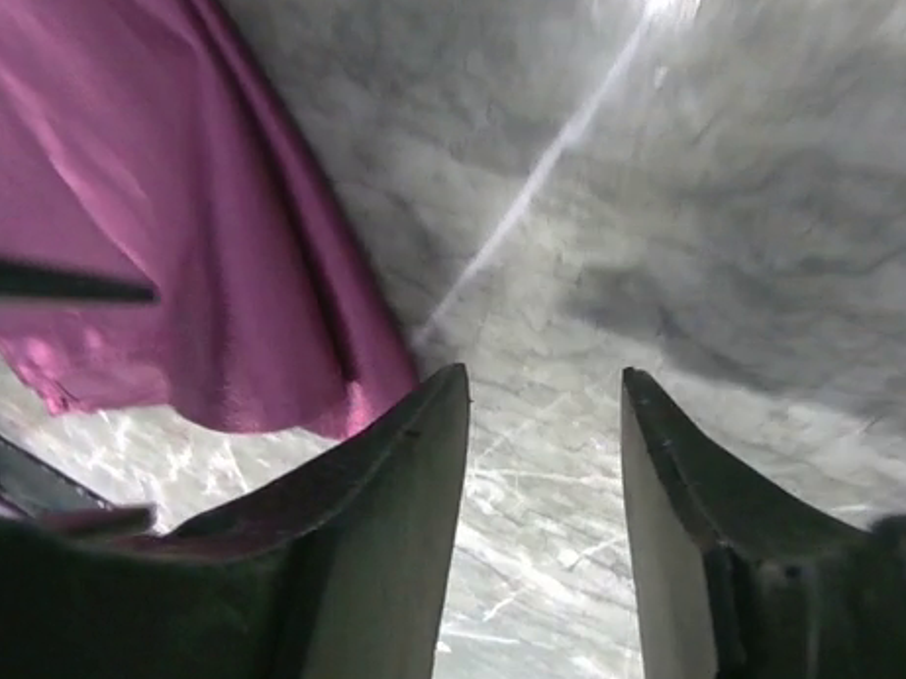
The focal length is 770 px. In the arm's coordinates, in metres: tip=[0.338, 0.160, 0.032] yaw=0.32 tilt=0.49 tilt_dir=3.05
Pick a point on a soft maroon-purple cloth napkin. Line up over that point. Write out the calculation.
Soft maroon-purple cloth napkin: at (110, 134)
Going straight down, the gripper lands at: (584, 327)
Offset right in the image ≈ -0.133 m
Offset up in the image ≈ 0.018 m
Image right, in the arm's axes = (cos(yaw), sin(yaw)) = (cos(0.32), sin(0.32)) = (0.949, 0.315)
Image up, in the arm's axes = (-sin(yaw), cos(yaw)) = (-0.315, 0.949)
Move = offset right × image right + offset up × image up = -0.133 × (0.949, 0.315) + 0.018 × (-0.315, 0.949) = (-0.132, -0.025) m
New position = tip + move = (0.338, 0.160) + (-0.132, -0.025) = (0.206, 0.135) m
Distance to move = √((-0.132)² + (-0.025)²) = 0.134 m
Lined up before the move (within 0.02 m)? 0.134 ≥ 0.02, so no
